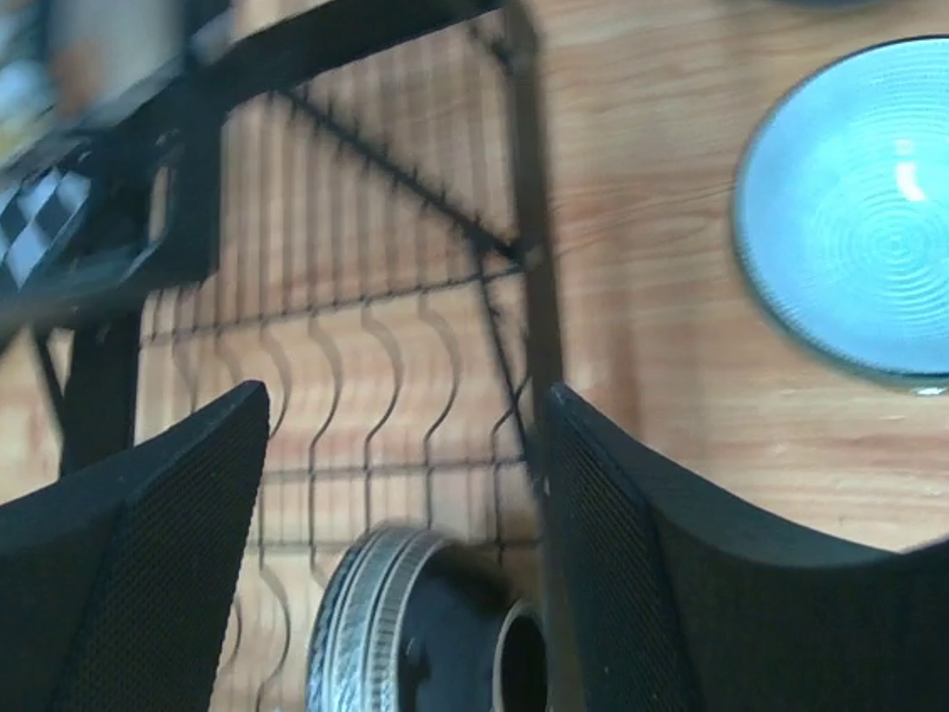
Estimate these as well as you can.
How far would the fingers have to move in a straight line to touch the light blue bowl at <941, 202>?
roughly 230 millimetres
